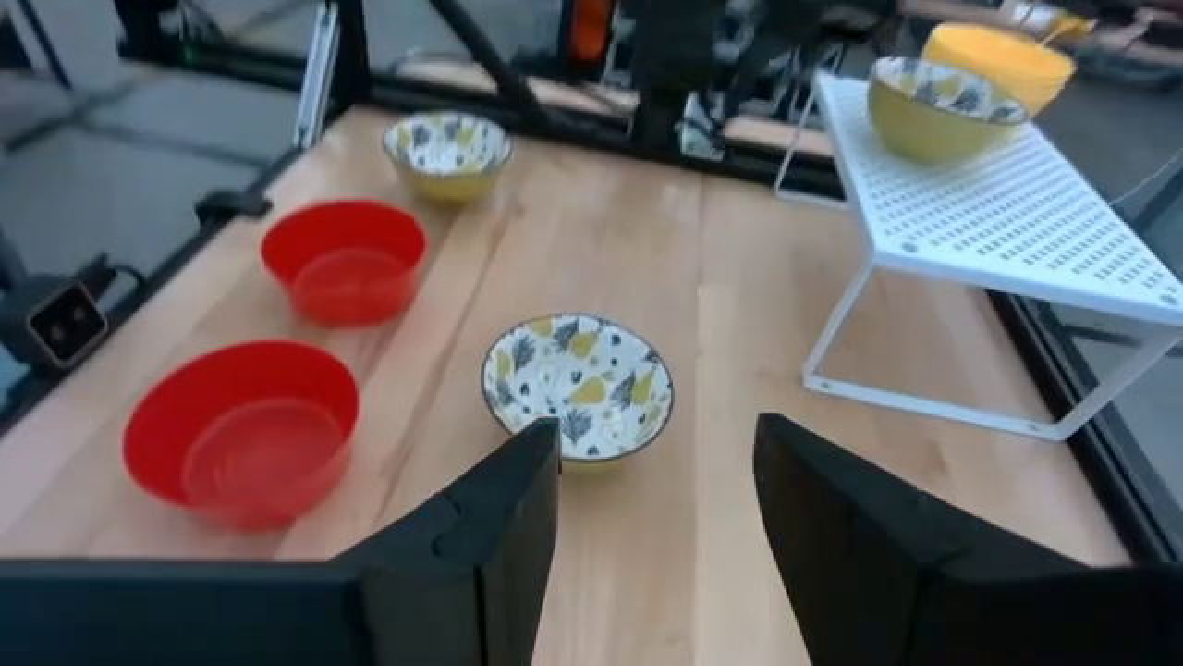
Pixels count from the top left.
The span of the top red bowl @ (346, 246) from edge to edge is 11.6cm.
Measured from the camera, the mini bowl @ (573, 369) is 42.9cm away.
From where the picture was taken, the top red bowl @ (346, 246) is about 51.2cm away.
